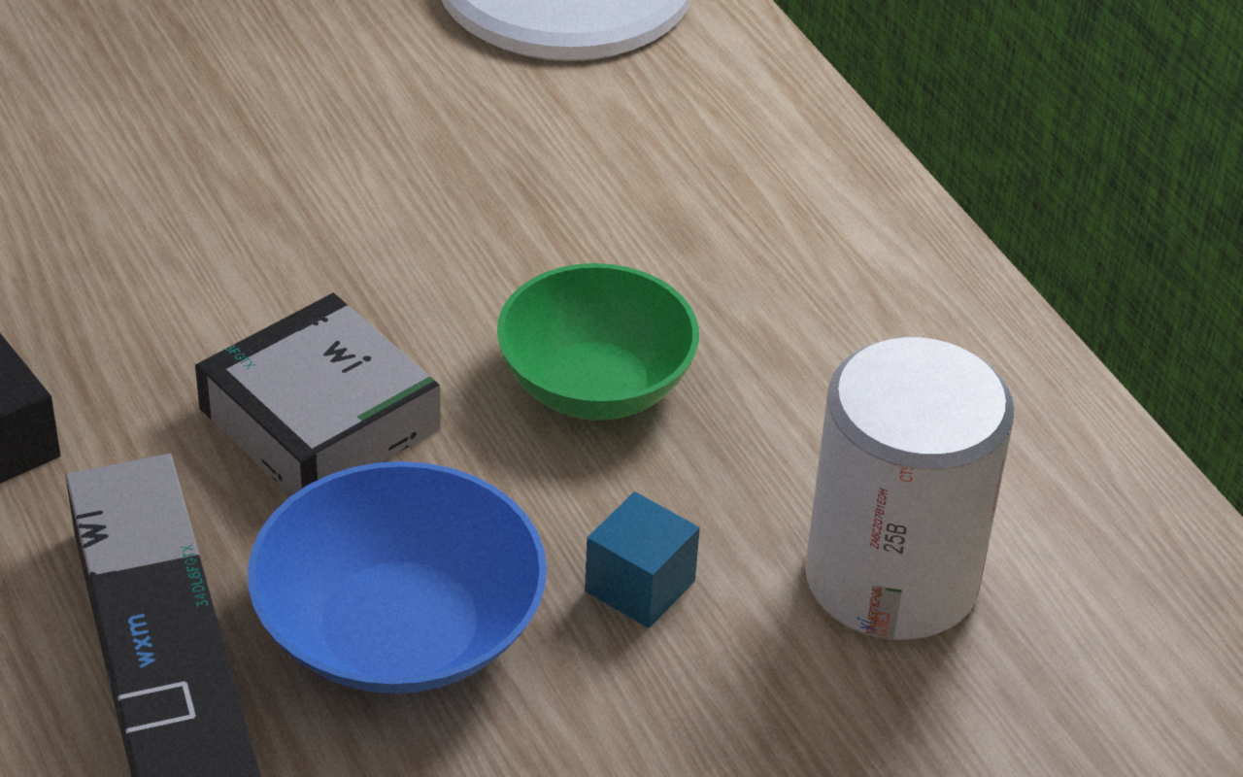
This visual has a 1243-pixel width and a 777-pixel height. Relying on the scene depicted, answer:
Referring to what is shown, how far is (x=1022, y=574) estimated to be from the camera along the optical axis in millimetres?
1130

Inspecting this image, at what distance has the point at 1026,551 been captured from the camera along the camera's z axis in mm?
1140

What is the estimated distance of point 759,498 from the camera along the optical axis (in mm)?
1156

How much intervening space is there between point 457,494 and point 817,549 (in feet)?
0.499

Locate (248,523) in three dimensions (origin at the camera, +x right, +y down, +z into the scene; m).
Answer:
(-0.160, 0.058, 1.134)

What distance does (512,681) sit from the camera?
3.534 feet

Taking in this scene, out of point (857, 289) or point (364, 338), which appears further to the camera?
point (857, 289)

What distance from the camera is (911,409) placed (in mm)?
1042

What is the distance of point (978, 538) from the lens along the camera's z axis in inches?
42.13

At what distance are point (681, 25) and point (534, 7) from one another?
0.081m

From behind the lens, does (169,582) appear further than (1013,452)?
No

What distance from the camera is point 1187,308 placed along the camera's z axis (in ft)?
4.804

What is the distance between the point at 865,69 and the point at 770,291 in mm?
500

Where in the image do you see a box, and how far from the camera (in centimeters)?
(318, 394), 115.1 centimeters

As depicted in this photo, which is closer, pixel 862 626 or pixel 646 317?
pixel 862 626

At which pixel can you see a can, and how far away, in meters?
[907,487], 1.033 meters

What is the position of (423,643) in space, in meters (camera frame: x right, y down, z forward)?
(-0.081, 0.104, 1.084)

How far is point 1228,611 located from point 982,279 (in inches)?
8.79

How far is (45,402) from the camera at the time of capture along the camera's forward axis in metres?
1.131
